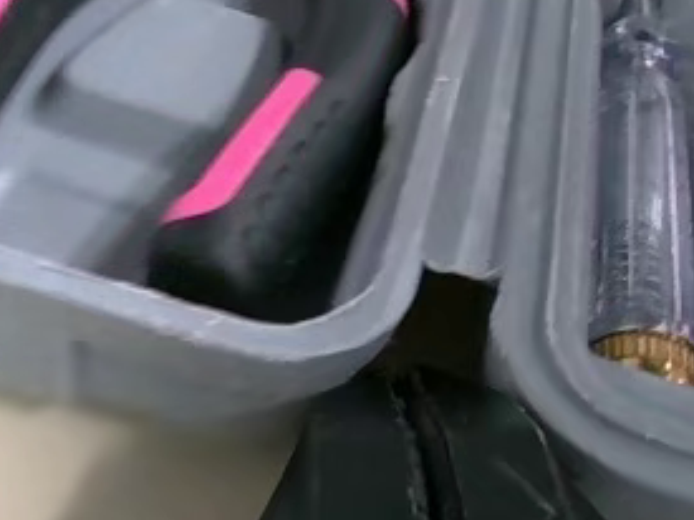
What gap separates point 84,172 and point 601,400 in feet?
0.20

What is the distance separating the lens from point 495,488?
7.3 cm

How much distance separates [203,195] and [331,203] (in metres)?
0.01

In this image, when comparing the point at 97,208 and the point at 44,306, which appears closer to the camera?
the point at 44,306

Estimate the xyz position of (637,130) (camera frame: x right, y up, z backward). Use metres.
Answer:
(0.035, 0.015, -0.121)

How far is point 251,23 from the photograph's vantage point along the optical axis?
0.13m

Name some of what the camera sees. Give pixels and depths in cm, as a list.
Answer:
- pliers (364, 29): 11.8 cm

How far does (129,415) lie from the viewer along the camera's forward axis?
0.314 ft

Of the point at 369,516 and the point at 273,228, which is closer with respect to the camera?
the point at 369,516

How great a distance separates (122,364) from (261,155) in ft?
0.09

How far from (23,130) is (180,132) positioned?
0.058 ft

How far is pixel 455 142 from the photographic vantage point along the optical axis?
0.333 ft

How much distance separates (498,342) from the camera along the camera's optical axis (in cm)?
8.7

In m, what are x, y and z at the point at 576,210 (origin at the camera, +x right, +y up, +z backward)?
(0.023, 0.005, -0.100)

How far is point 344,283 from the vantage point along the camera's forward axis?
9.3cm

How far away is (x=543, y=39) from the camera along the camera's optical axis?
120mm

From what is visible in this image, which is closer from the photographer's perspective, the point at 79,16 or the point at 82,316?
the point at 82,316

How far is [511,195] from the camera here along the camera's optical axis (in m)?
0.10
